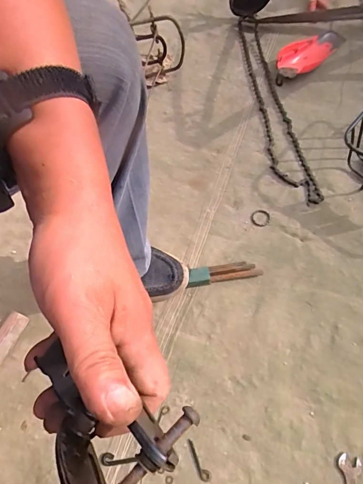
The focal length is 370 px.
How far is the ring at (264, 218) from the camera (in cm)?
73.0
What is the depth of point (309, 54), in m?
0.826
